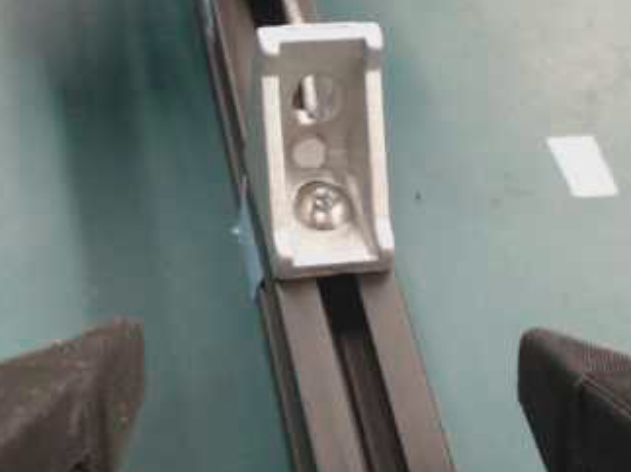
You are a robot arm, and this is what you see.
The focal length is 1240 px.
Between the spot at (360, 459) and the spot @ (323, 153), what's the distance? roughly 5.3 cm
Next, the distance between the spot at (577, 285) and the spot at (391, 369). It comes to 7.6 cm.
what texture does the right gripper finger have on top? fine ridges
Work out whether the spot at (577, 285) or the spot at (360, 459) is the more distant one. The spot at (577, 285) is further.
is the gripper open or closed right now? It's open, with the two dark fingers well apart.
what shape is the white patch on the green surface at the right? It's a slanted four-sided patch, roughly a parallelogram.
Who's farther from the camera here, the spot @ (323, 153) or the spot at (239, 281)? It would be the spot at (239, 281).
